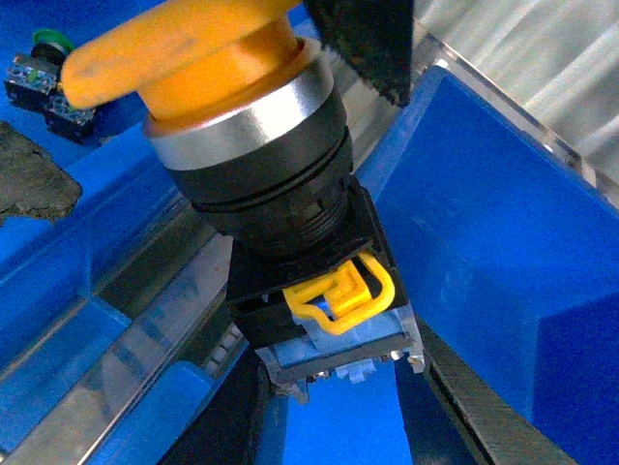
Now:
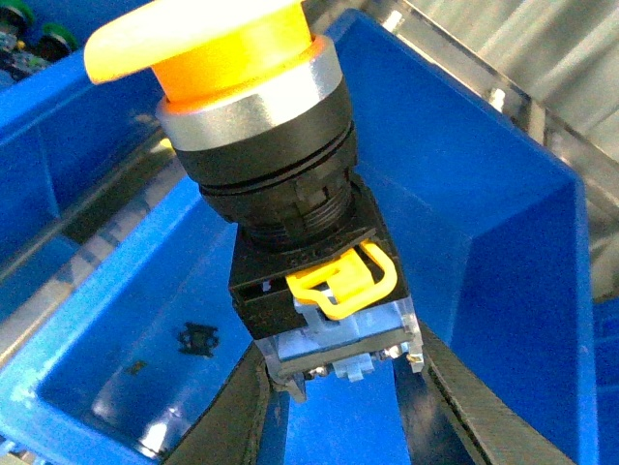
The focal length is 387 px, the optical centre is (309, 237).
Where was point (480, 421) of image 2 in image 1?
on the gripper
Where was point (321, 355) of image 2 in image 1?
moved
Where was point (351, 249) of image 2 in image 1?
moved
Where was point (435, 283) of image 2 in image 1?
[503, 372]
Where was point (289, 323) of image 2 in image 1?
on the gripper
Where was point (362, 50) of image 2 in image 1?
[445, 112]
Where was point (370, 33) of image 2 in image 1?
[455, 91]
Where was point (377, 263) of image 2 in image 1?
moved
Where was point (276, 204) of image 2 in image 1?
moved
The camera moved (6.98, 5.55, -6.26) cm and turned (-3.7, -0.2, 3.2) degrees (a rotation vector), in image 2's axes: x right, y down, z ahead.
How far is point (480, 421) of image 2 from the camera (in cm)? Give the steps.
Same point in image 1: it moves with the camera, so can't triangulate
Depth ≈ 6.3 cm
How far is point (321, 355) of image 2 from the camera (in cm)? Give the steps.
Same point in image 1: it moved, so can't triangulate
Depth ≈ 7.5 cm
